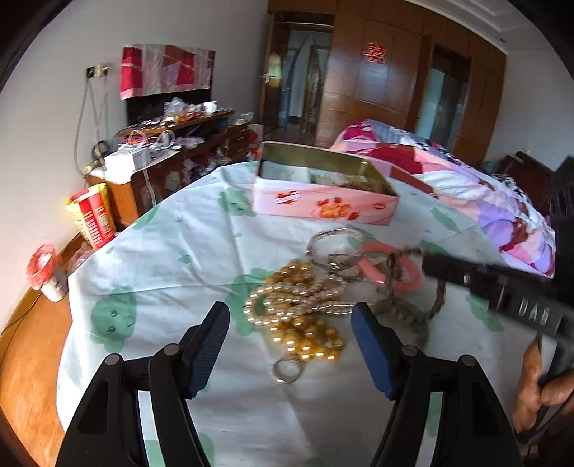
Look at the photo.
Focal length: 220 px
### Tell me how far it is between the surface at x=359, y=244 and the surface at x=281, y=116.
4.00 m

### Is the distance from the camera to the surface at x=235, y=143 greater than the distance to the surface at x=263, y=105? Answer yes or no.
no

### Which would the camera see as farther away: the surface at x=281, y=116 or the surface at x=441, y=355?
the surface at x=281, y=116

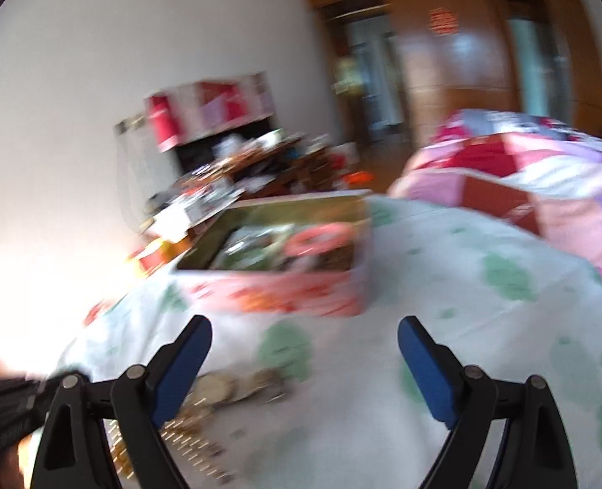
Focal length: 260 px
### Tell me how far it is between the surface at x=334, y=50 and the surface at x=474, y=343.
3.43 m

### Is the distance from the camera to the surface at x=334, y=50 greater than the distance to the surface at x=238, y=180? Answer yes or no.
yes

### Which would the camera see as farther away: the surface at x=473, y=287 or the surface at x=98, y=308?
the surface at x=98, y=308

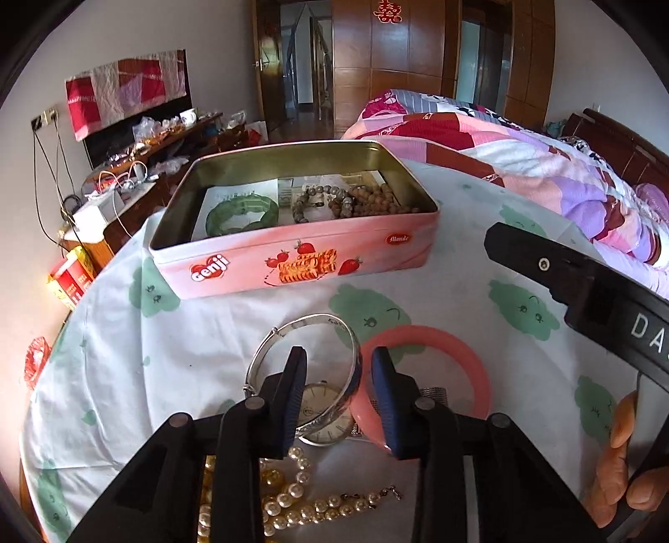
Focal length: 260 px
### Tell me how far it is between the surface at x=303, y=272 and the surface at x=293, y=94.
4.05 m

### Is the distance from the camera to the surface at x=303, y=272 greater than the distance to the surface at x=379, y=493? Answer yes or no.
yes

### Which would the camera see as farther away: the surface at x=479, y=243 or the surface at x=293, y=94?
the surface at x=293, y=94

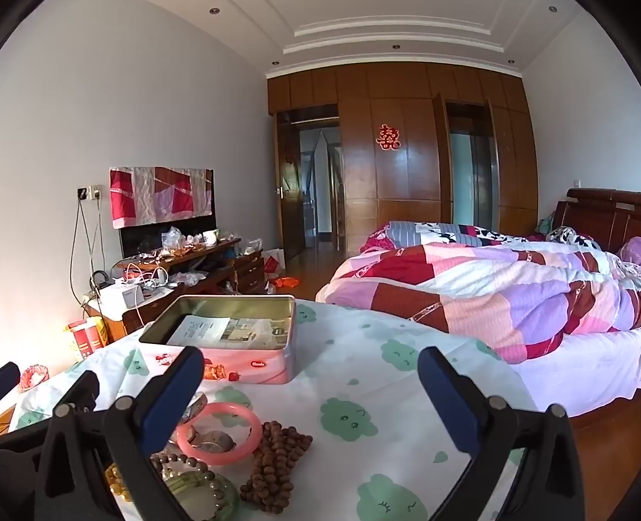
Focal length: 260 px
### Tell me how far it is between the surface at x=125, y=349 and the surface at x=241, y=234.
2.34 m

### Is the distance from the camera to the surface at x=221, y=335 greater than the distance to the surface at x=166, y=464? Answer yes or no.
yes

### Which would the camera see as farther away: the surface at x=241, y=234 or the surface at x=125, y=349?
the surface at x=241, y=234

